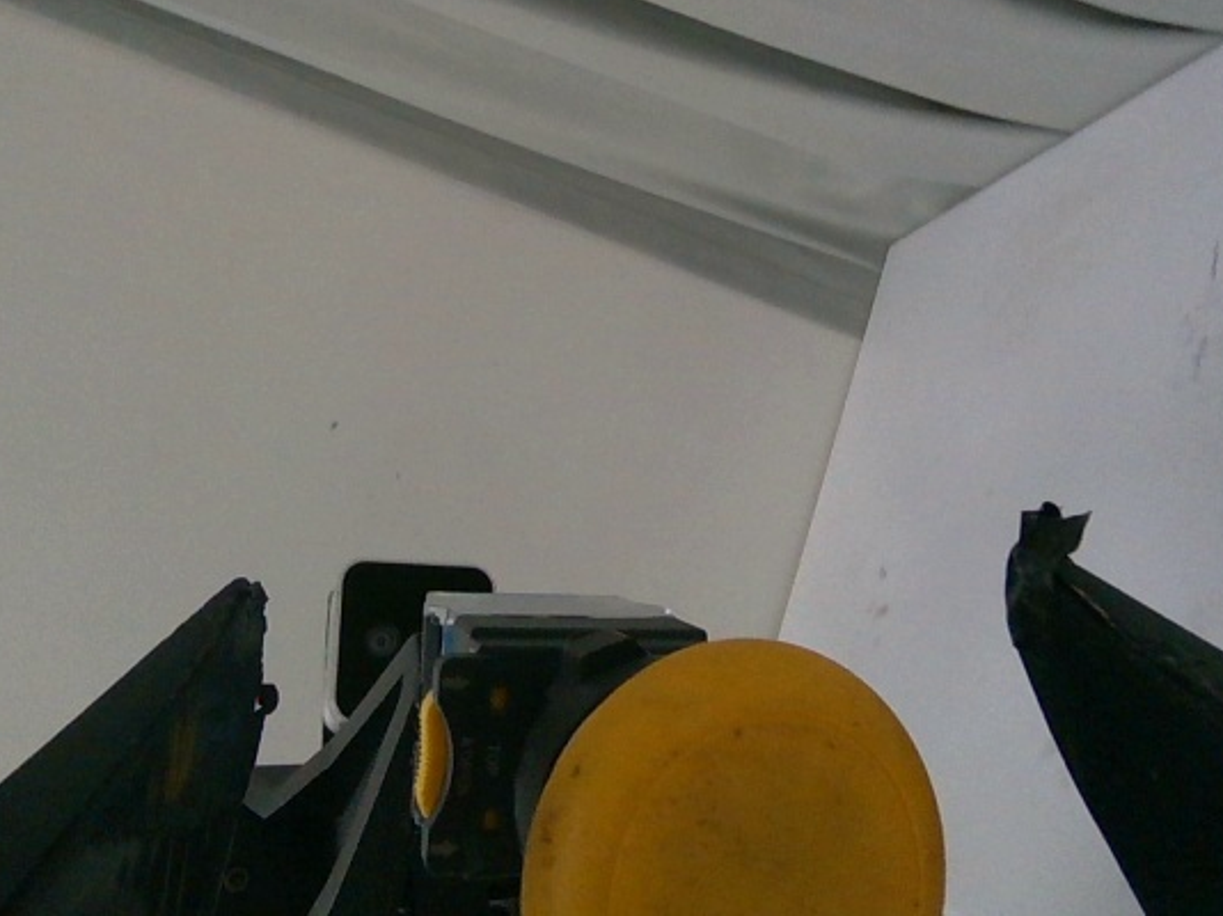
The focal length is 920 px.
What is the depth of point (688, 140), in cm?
75.2
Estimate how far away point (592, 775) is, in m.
0.07
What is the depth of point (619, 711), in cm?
7.3
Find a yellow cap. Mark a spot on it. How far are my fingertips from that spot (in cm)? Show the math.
Where the fingertips would meet: pixel (596, 582), depth ≈ 10.0 cm
Yellow cap: pixel (745, 779), depth ≈ 7.0 cm
Ahead = object depth - fingertip depth = 7.0 - 10.0 = -3.0 cm
Right of the fingertips ≈ 0.9 cm
Down from the fingertips ≈ 0.9 cm
Straight-line distance = √(ahead² + right² + down²) = √((-3.0)² + 0.9² + 0.9²) = 3.3 cm
